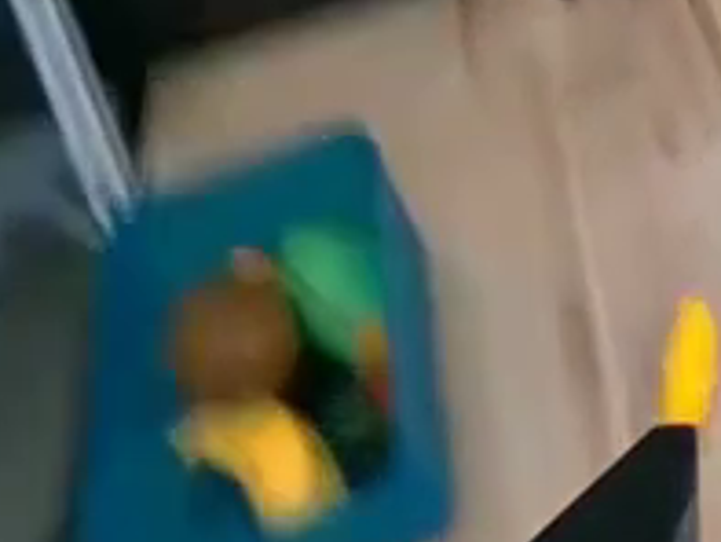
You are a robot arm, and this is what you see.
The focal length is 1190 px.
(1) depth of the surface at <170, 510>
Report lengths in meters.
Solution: I'd say 0.510 meters.
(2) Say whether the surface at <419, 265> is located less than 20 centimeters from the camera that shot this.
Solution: nope
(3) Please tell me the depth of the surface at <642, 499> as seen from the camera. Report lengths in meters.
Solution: Roughly 0.084 meters.
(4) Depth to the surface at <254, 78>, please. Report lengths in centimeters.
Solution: Around 69.9 centimeters.
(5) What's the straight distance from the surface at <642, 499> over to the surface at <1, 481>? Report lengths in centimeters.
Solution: Close to 183.1 centimeters.
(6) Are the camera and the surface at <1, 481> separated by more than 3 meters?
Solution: nope
